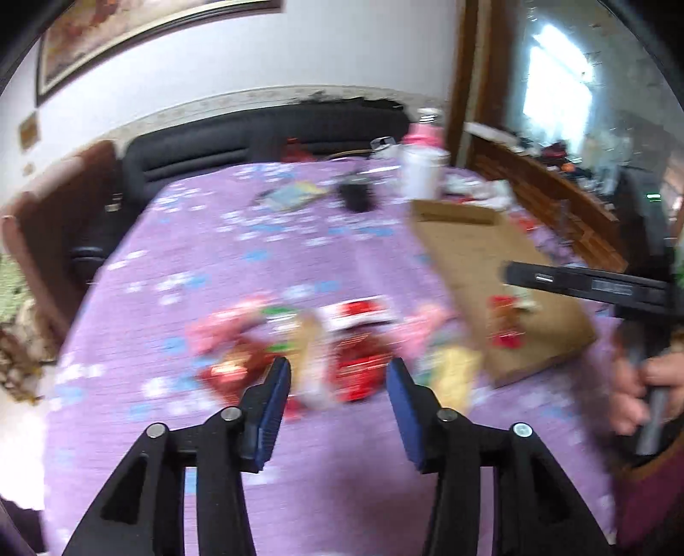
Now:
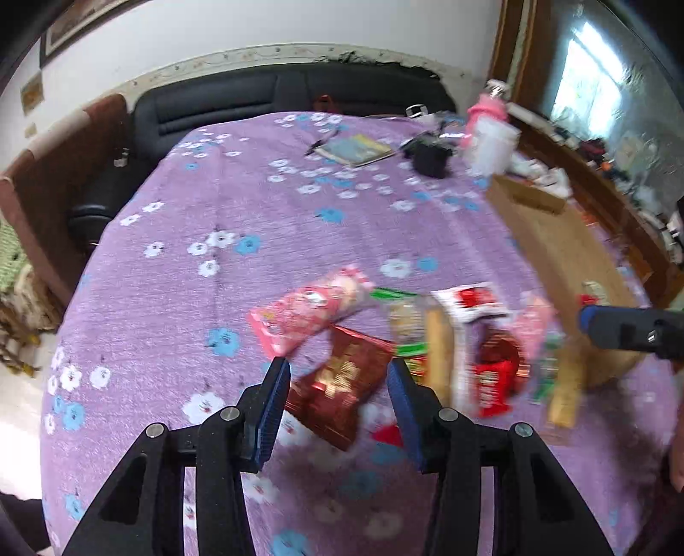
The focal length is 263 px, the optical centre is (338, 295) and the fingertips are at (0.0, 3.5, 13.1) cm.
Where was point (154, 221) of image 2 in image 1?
[135, 266]
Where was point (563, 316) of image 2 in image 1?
[462, 318]
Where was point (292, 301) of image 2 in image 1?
[209, 321]
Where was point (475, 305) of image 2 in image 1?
[353, 315]
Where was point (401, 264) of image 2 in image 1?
[307, 287]
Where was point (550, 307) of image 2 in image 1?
[445, 311]
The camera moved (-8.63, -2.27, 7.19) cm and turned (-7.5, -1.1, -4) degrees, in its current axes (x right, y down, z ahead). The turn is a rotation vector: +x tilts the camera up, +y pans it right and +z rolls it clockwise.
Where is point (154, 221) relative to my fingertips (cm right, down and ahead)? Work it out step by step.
Same point in image 1: (135, 266)
Lens distortion: too large to triangulate
Estimated depth ≈ 22.9 cm
Right of the camera ≈ -20.1 cm
Down from the camera ≈ -8.0 cm
Offset = (right, down, depth) − fingertips = (-20.1, -8.0, 22.9) − (0.0, 3.5, 13.1) = (-20.1, -11.5, 9.8) cm
Between the fingers? no
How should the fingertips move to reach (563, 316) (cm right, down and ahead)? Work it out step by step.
Same point in image 1: (462, 318)
Lens distortion: too large to triangulate
Estimated depth ≈ 19.3 cm
Right of the camera ≈ 22.9 cm
Down from the camera ≈ 2.2 cm
Offset = (right, down, depth) − fingertips = (22.9, 2.2, 19.3) − (0.0, 3.5, 13.1) = (22.9, -1.3, 6.2) cm
Between the fingers? no
